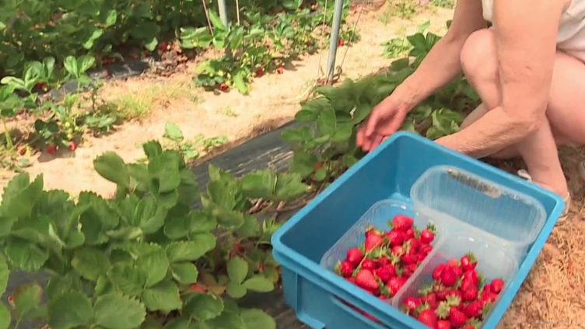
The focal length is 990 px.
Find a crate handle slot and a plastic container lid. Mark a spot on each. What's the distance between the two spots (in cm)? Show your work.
Crate handle slot: at (474, 183), depth: about 134.7 cm
Plastic container lid: at (478, 204), depth: about 136.4 cm
Gap in the image plane: about 3.0 cm
Depth gap = 136.4 - 134.7 = 1.7 cm
Straight-line distance = sqrt(gap in the image plane^2 + depth gap^2) = sqrt(3.0^2 + 1.7^2) = 3.4 cm
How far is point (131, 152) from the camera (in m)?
1.64
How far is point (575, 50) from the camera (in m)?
1.30
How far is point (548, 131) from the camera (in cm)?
133.7
